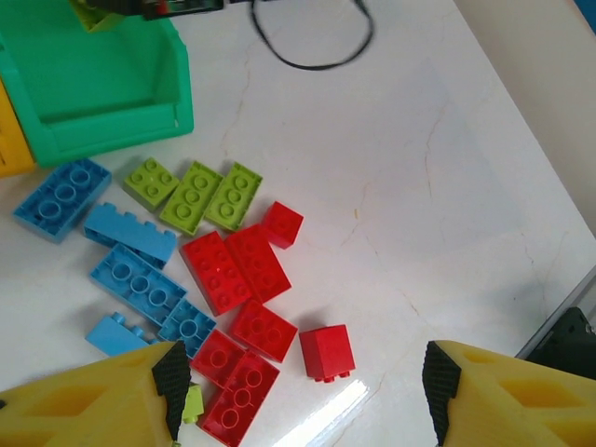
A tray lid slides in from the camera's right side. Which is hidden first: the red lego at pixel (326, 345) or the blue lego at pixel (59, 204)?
The red lego.
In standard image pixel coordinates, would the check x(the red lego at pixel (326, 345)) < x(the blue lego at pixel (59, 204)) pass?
No.
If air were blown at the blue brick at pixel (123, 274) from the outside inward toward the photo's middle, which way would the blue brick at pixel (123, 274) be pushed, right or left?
Right.
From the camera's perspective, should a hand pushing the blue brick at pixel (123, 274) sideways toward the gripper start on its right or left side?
Left.
